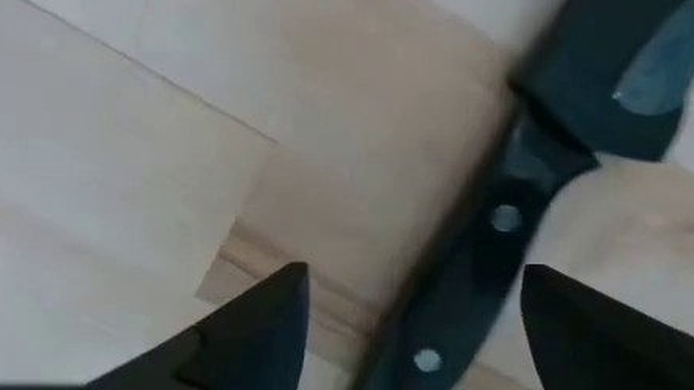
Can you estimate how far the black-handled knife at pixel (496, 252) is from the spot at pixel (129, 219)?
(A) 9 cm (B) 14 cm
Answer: (A)
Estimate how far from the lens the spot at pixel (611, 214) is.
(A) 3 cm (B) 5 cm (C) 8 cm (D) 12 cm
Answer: (D)
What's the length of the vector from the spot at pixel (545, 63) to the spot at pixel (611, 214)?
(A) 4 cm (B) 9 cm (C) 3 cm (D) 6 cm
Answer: (A)
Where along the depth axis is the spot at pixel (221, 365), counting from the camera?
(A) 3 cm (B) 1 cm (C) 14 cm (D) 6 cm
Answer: (D)
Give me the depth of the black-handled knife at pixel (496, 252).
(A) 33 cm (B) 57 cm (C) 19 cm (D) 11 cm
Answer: (D)
